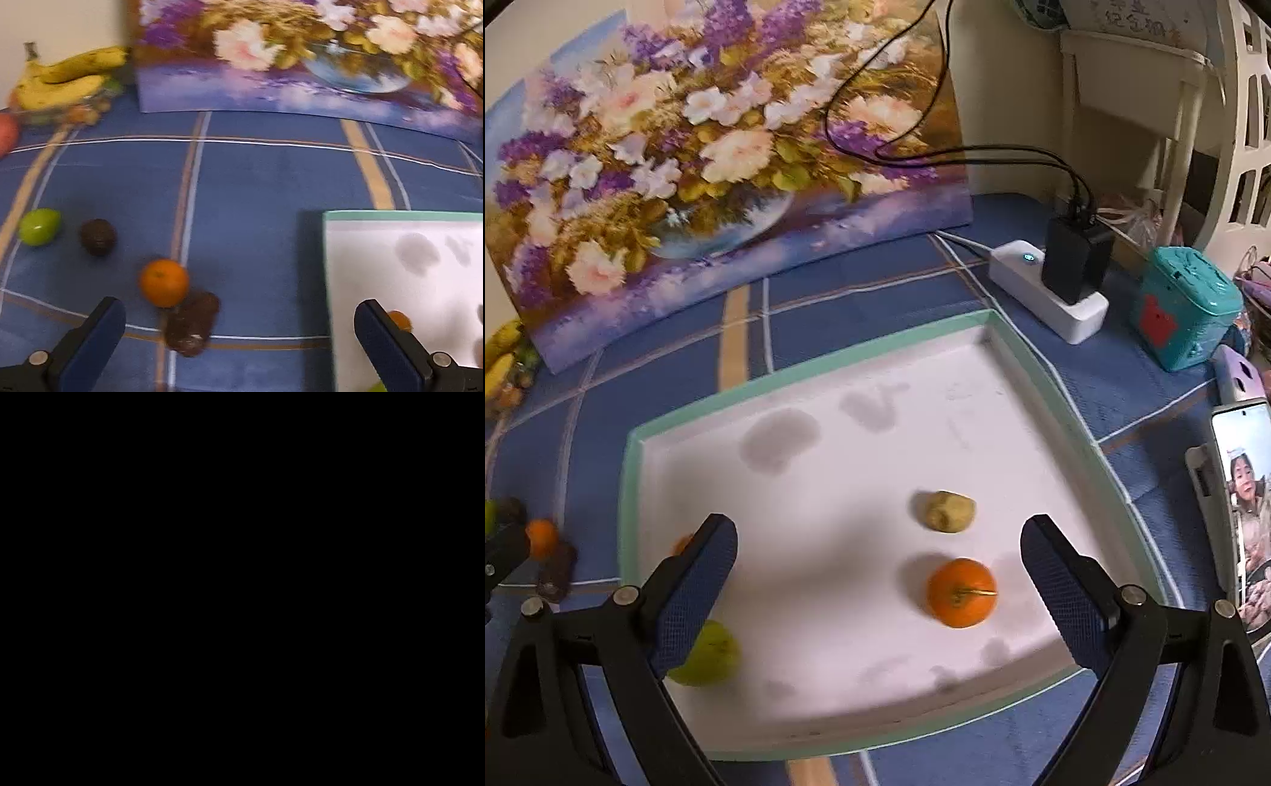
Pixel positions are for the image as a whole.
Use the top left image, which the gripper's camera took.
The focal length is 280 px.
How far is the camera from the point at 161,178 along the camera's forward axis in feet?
0.965

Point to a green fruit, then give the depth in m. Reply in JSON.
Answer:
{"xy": [40, 226], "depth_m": 0.223}

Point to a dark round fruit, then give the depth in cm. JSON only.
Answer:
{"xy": [97, 237], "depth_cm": 22.2}

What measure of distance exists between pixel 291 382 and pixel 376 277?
0.397 feet

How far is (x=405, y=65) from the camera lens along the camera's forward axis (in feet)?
1.043

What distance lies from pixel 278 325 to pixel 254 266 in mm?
55

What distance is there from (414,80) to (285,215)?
0.299 metres

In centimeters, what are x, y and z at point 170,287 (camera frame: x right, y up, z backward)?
(-5.4, -6.9, -19.5)

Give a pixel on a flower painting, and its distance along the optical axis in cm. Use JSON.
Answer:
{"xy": [314, 15], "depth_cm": 28.9}

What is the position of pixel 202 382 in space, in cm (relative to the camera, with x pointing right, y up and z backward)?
(-2.9, -14.0, -17.2)

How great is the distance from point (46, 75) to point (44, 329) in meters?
0.379

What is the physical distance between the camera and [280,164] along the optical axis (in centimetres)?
31.1

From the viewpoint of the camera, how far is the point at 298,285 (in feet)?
0.736

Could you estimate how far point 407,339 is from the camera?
68 millimetres

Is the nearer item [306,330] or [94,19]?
[306,330]

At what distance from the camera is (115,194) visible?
280mm

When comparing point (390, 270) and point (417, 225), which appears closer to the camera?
point (390, 270)

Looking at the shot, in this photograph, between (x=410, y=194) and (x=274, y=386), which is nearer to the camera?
(x=274, y=386)

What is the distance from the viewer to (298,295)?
21.9 centimetres

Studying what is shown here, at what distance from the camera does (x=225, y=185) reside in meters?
0.290
